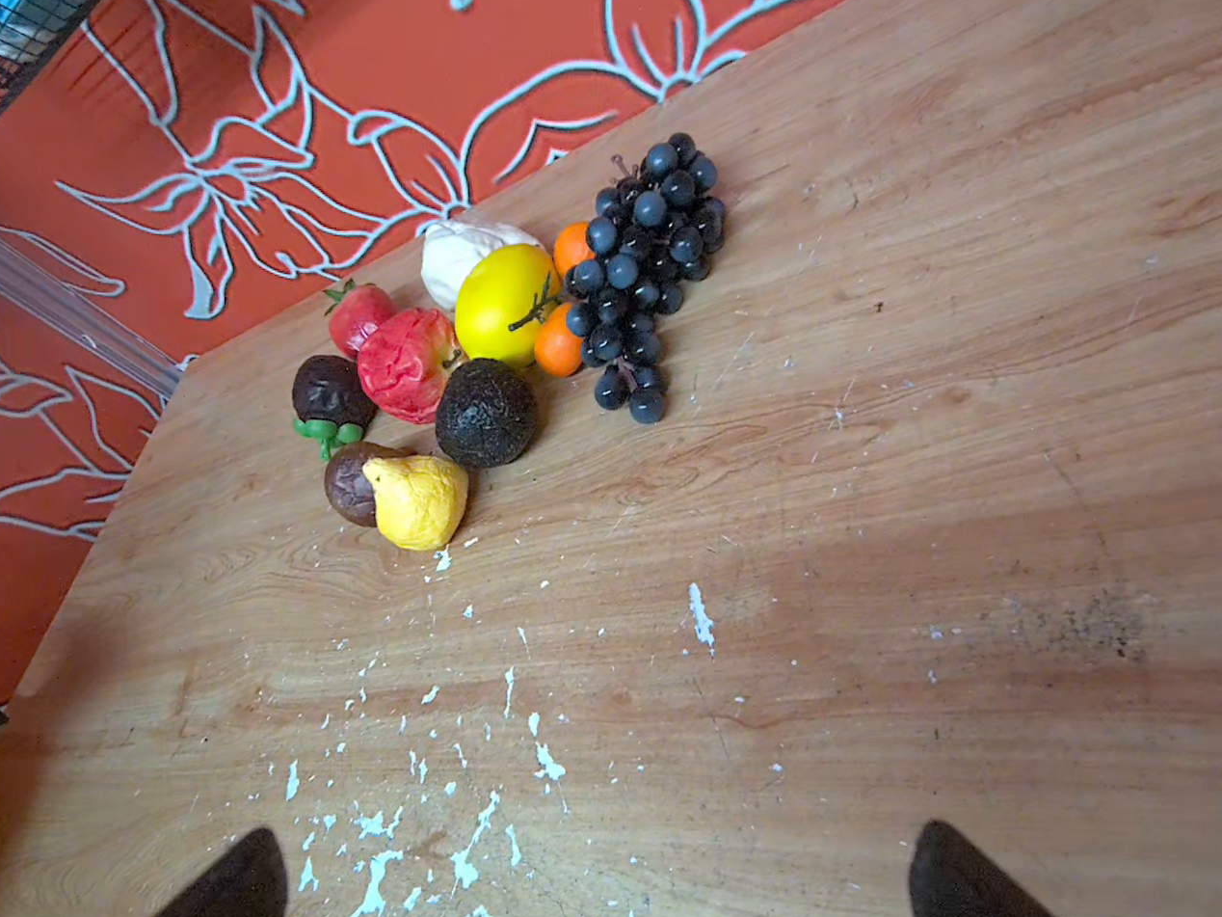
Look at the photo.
**As a diptych made by cutting this image in two, which panel shows the small yellow fruit located at (419, 487), right or left?
A) right
B) left**
B

**Someone meant to say 'the right one' of the strawberry located at (361, 310) and the dark glossy fruit located at (612, 387), as the camera sees them, but said 'the left one' by mistake. Which did they intend, the dark glossy fruit located at (612, 387) or the strawberry located at (361, 310)?
A) the strawberry
B) the dark glossy fruit**
B

**Suppose the dark glossy fruit located at (612, 387) is pushed on its left side, camera view. Does it slide toward the small yellow fruit located at (419, 487)?
A) no
B) yes**
A

**If detections are sorted by top-left-origin y in descending order, which comes first, the lemon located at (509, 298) or the small yellow fruit located at (419, 487)?
A) the lemon
B) the small yellow fruit**
B

**If an editor dragged the two together until they overlapped, respecting occlusion by depth, which of the dark glossy fruit located at (612, 387) or the strawberry located at (361, 310) would stay fully visible?
A) the strawberry
B) the dark glossy fruit**
B

